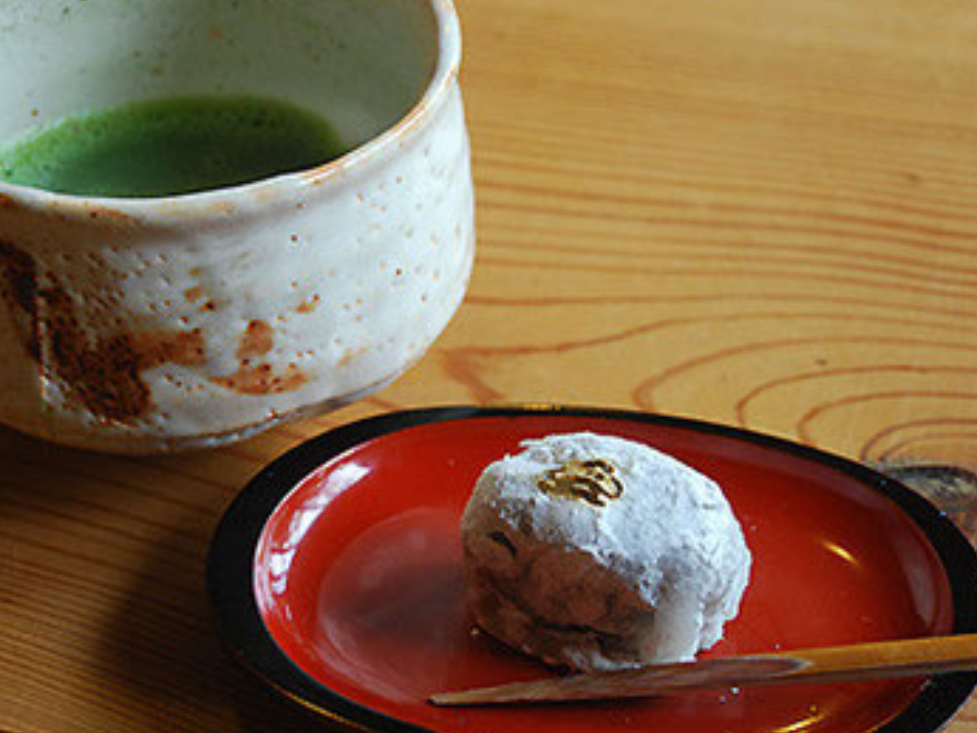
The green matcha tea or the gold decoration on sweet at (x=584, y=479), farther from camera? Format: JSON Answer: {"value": "green matcha tea"}
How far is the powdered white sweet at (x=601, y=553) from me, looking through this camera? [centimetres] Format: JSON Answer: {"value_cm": 40.7}
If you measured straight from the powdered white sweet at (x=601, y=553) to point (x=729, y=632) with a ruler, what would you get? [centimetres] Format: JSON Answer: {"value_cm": 3.4}
